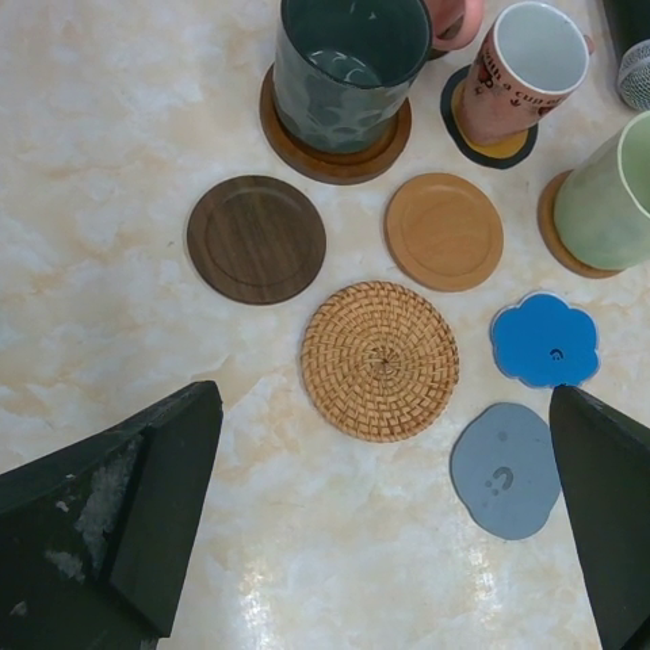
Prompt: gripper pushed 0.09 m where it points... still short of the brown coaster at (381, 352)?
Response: yes

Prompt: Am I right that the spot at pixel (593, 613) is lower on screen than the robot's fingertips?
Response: yes

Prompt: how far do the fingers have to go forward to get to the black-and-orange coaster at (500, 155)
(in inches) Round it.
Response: 12

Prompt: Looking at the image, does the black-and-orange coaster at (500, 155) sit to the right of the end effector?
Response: yes

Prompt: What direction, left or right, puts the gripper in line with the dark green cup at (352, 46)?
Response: left

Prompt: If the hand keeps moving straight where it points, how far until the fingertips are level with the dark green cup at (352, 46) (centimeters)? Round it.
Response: 32

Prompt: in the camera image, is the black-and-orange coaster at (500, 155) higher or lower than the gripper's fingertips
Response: higher

